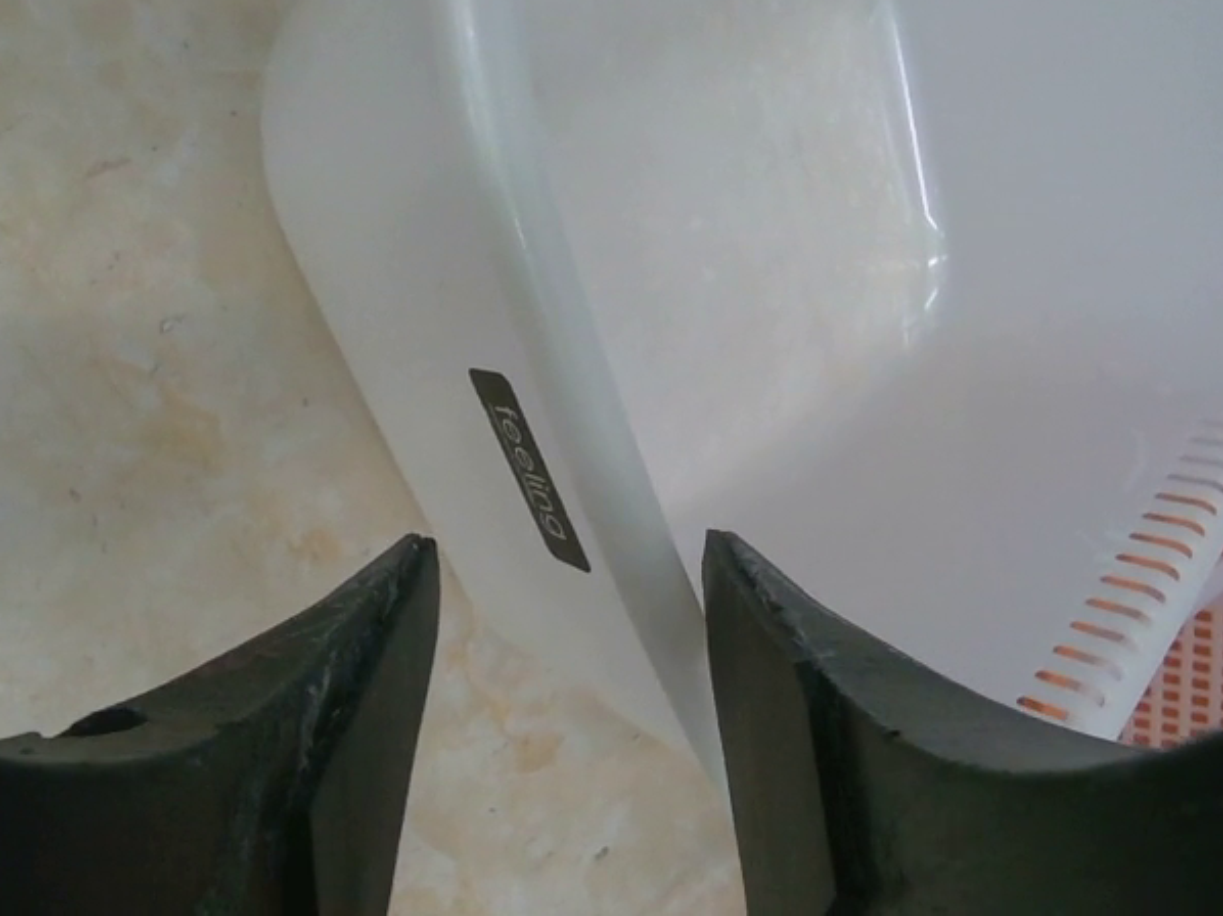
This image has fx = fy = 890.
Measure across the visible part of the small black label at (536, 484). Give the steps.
Physical size ≈ 3.7 cm
Opposite edges: (484, 370), (574, 568)
Size in pixels = √((574 − 484)² + (568 − 370)²) = 217 px
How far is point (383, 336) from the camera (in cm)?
18.0
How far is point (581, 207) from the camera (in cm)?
29.6
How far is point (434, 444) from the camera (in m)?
0.193
